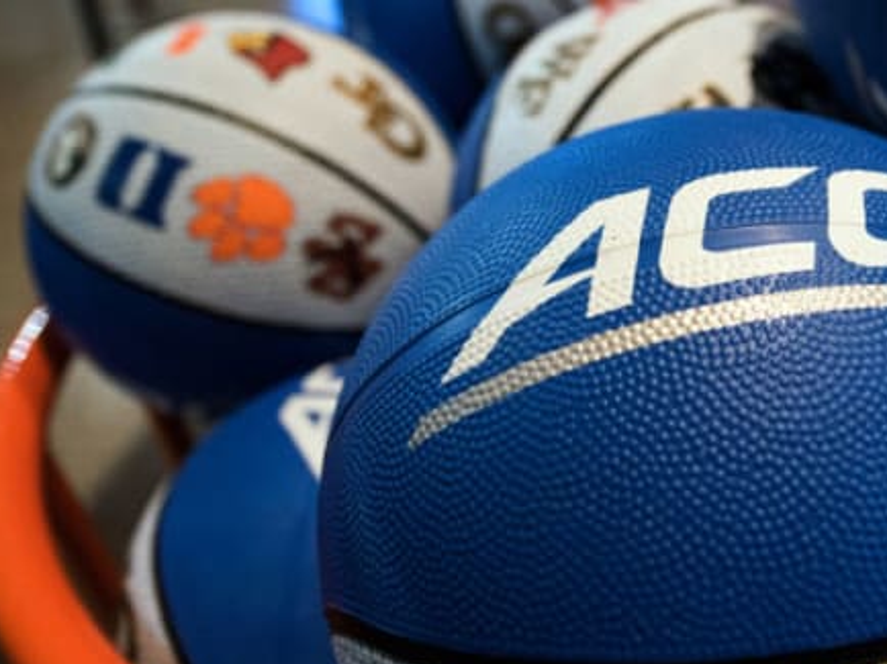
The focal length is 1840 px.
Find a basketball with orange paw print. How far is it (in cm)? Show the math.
Pixel: (229, 205)
Edges: (50, 307), (417, 99)
Span in pixels = √((417 − 50)² + (307 − 99)²) = 422 px
Real span ≈ 23.6 cm
Depth = focal length × real span ÷ span in pixels = 1840 × 23.6 ÷ 422 = 102.9 cm
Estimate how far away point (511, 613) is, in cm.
61.5
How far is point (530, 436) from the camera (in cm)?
61.9
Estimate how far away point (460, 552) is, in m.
0.62
